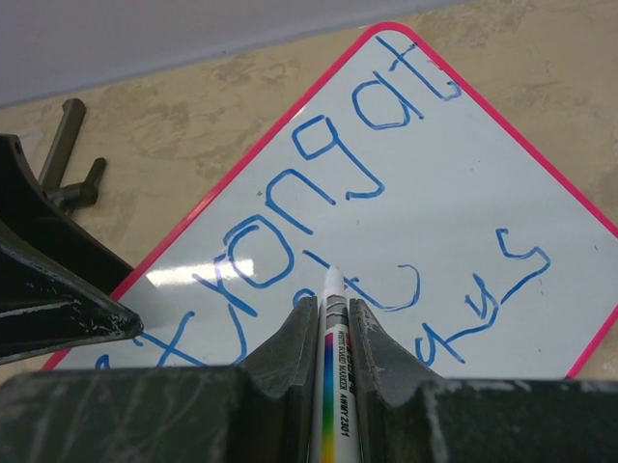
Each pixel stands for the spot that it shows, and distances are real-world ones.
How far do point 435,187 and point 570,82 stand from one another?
26.4cm

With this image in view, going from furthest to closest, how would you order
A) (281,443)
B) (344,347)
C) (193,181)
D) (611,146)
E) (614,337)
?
(193,181)
(611,146)
(614,337)
(344,347)
(281,443)

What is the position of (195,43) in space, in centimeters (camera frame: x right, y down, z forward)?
(-17.3, -28.8, 65.9)

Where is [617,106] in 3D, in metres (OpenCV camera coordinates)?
(0.309, -0.126, 0.395)

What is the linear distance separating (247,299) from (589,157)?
347 millimetres

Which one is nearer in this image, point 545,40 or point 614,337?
point 614,337

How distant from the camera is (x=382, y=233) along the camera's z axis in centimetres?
28.5

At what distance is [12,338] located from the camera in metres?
0.210

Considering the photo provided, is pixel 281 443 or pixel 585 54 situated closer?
pixel 281 443

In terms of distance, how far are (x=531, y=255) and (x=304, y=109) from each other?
0.192 m

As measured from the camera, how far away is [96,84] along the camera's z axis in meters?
0.722

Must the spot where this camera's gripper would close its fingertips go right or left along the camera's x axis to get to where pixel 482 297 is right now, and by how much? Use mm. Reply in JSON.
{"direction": "right", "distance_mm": 113}

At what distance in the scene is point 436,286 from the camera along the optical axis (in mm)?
285

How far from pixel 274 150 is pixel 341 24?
396 mm

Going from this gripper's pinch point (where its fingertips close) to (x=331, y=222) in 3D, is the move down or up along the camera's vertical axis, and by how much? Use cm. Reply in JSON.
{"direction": "up", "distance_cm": 3.4}

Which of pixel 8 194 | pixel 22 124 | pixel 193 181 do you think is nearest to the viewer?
pixel 8 194

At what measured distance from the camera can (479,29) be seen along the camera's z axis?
1.638 feet

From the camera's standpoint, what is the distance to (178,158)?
0.569 metres

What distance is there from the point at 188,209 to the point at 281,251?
0.911 feet

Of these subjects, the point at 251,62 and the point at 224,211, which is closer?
the point at 224,211

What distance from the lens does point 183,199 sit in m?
0.533

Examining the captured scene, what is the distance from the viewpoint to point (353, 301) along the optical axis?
0.136 m

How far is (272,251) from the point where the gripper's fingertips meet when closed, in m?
0.136

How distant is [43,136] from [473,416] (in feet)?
2.650

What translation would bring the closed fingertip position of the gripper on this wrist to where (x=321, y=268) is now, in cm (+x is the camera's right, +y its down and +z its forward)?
(-0.1, -0.3, 13.2)

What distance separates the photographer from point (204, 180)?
535mm

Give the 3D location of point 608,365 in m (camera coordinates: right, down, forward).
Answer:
(0.234, 0.104, 0.305)
